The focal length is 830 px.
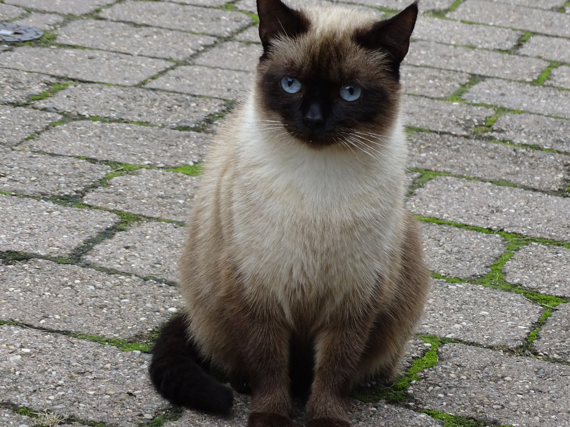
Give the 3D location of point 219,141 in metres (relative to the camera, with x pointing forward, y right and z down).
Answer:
(3.23, -0.25, -0.28)

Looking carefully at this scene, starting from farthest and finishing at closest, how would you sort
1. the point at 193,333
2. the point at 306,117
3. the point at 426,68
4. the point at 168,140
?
the point at 426,68 → the point at 168,140 → the point at 193,333 → the point at 306,117

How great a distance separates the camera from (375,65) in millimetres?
2605

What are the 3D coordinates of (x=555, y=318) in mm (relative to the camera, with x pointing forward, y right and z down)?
(3389, 1105, 430)

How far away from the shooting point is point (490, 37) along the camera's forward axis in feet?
21.8

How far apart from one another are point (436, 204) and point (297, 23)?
193 cm

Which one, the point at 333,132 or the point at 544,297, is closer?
the point at 333,132

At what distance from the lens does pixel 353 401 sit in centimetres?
286

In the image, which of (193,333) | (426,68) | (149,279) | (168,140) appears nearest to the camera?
(193,333)

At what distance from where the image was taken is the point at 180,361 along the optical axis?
2.71 metres

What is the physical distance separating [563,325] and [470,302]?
0.38 metres

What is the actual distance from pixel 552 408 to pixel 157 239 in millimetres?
1858

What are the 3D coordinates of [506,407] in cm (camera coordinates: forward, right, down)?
(279, 75, 65)

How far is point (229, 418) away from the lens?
2647mm

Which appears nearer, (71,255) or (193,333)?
(193,333)

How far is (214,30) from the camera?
6361mm

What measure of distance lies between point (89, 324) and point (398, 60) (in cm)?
146

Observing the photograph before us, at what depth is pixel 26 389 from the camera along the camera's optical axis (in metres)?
2.61

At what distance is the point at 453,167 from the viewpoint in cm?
468

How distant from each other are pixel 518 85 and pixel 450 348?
10.4 feet

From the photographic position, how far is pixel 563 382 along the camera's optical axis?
2.95 metres

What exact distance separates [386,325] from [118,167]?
6.72ft
